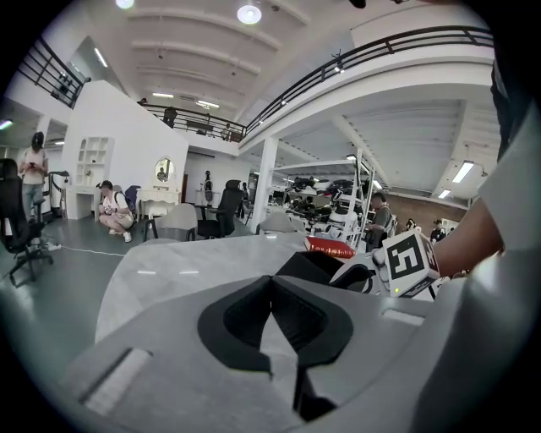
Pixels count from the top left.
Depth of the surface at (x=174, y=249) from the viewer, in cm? 44.1 cm
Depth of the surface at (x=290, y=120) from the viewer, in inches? 82.7 in
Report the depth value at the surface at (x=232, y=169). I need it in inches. 220.7 in
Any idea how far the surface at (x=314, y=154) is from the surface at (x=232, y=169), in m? 3.644 m
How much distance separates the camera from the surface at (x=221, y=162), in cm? 528.7 cm
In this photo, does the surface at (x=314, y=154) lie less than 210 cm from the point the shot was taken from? no
